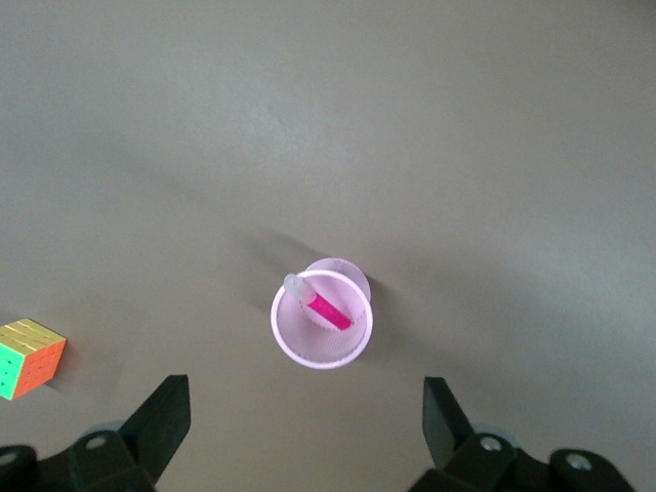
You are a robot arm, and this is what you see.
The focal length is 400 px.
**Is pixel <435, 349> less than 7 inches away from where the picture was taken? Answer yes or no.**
No.

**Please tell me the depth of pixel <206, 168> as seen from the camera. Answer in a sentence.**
It's 17.4 inches away.

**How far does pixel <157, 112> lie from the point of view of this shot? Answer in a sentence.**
The depth is 17.3 inches.

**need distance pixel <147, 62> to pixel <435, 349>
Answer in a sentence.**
They're about 17.6 inches apart.

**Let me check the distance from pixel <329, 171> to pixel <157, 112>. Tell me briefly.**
Looks like 8.0 inches.

